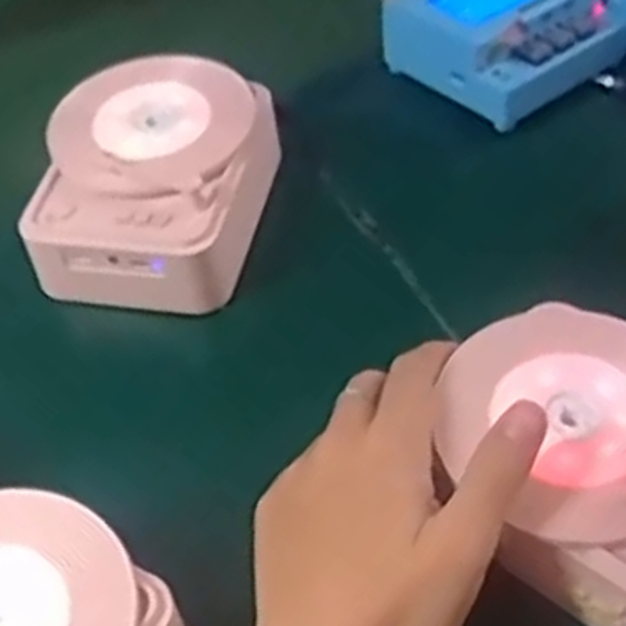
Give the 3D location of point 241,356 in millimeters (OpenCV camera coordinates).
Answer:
(-34, 21, 506)

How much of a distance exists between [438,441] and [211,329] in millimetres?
157

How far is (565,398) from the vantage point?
39.3 centimetres

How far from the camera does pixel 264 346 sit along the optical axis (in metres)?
0.505

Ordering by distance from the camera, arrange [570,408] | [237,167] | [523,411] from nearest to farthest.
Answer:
[523,411] → [570,408] → [237,167]

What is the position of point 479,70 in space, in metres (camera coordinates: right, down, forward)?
(0.088, -0.127, 0.550)

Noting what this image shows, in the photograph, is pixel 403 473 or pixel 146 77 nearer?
pixel 403 473

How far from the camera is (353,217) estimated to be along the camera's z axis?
0.537m

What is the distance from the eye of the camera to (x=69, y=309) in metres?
0.514

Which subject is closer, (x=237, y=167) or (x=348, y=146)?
(x=237, y=167)

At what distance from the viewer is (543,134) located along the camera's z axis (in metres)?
0.560

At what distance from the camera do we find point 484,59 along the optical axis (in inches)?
21.47

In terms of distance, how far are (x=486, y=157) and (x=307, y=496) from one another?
0.264 m

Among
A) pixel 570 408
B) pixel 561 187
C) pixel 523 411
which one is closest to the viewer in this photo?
pixel 523 411

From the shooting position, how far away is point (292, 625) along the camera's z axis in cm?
34.5

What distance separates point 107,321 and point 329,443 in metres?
0.173

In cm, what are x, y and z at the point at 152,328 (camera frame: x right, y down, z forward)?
(-7.7, 0.7, 50.6)

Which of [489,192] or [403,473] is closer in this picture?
[403,473]

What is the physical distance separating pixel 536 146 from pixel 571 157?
0.020 meters

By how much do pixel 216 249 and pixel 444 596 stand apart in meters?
0.206

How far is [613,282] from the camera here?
0.539 meters

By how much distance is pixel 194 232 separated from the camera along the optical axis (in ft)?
1.561

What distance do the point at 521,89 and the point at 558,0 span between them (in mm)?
60
